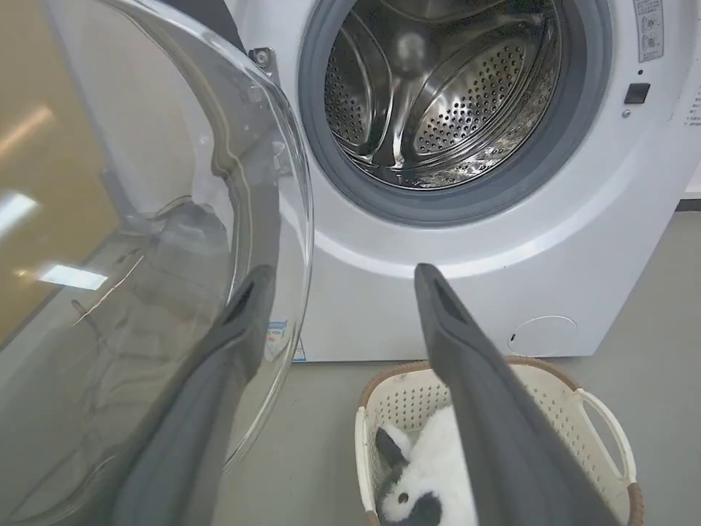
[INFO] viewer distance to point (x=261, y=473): 56 cm
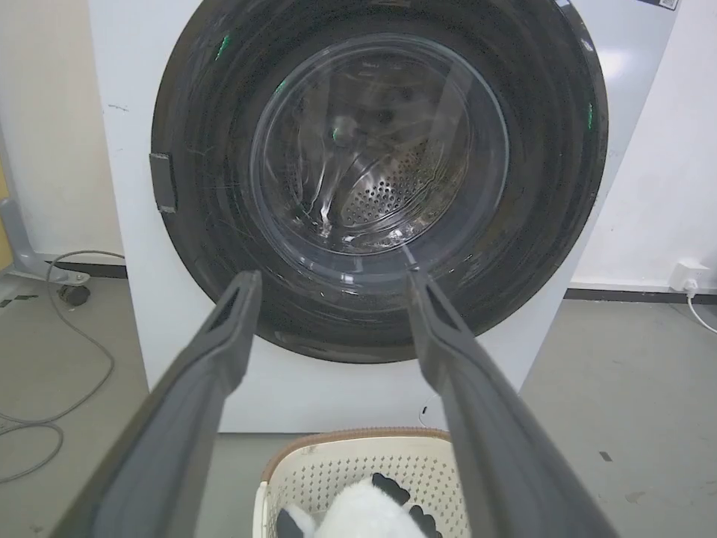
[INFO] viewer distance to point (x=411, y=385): 60 cm
